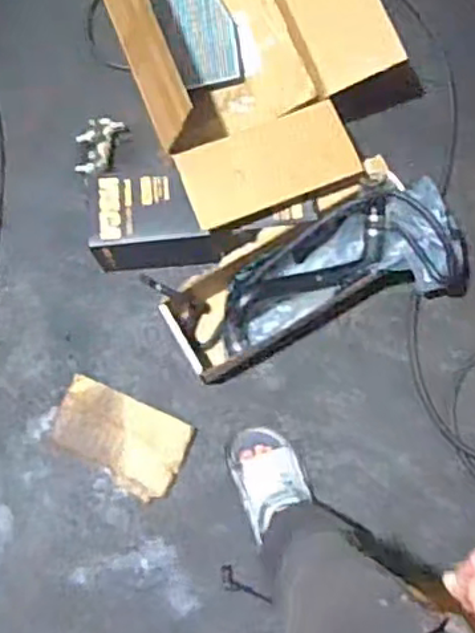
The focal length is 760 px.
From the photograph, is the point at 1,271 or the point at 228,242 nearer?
the point at 228,242

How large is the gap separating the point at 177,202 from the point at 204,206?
0.195ft

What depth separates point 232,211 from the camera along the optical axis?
144.2 centimetres

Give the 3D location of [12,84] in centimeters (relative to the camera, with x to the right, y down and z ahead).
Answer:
(-50.9, -52.8, 169.0)

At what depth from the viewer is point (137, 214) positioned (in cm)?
147.5

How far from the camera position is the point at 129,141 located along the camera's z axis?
5.675 feet

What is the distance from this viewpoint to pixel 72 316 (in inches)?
61.83

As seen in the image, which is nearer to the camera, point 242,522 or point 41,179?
point 242,522

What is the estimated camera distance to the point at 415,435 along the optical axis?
59.73 inches

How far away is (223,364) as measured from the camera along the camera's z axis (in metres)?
1.493

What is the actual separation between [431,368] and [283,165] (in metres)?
0.500

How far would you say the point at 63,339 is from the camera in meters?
1.557

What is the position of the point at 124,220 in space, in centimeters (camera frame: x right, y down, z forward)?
(-21.9, -18.9, 147.3)

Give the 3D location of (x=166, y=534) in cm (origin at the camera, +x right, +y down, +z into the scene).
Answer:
(-12.9, 39.2, 147.7)

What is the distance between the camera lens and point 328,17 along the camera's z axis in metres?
1.498

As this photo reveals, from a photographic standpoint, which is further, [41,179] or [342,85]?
[41,179]

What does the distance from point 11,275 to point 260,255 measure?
529 mm

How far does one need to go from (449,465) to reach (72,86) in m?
1.136

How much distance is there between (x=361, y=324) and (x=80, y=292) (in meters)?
0.573

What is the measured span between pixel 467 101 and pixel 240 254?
62.7 cm

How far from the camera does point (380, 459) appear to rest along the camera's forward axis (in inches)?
59.46
